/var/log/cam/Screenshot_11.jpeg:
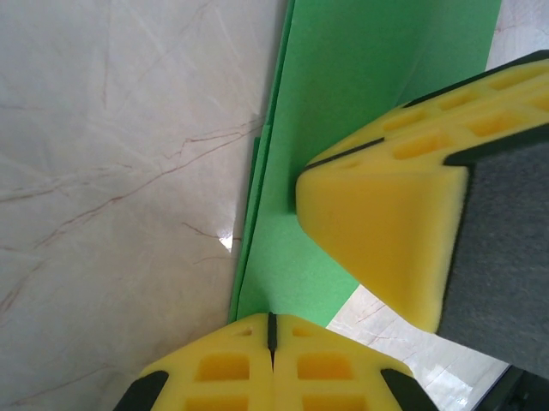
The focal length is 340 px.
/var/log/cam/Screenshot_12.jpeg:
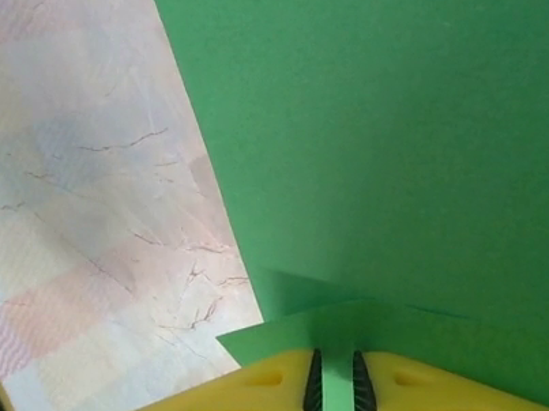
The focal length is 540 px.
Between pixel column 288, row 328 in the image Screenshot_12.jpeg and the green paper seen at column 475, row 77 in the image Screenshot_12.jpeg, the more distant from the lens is pixel column 288, row 328 in the image Screenshot_12.jpeg.
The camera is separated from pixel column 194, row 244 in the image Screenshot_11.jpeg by 2.9 inches.
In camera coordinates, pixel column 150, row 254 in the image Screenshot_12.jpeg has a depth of 5.4 inches.
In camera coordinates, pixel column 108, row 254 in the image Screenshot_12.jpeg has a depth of 6.2 inches.
